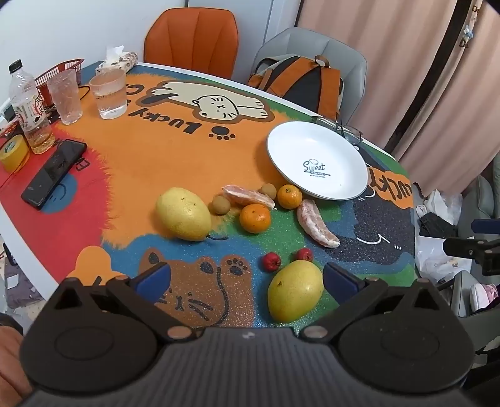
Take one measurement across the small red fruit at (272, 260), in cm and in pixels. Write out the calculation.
True size ≈ 2.5 cm
Edges: (262, 266), (280, 257)
Size in the image = √((280 - 262)² + (266 - 257)²) = 20 px
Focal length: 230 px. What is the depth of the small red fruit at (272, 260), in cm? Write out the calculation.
Depth = focal length × true size / size in the image = 230 × 2.5 / 20 = 28.8 cm
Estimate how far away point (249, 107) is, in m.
0.534
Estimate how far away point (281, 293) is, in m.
0.247
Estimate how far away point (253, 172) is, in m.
0.408
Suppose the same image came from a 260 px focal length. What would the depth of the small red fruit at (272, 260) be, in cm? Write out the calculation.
Depth = focal length × true size / size in the image = 260 × 2.5 / 20 = 32.5 cm
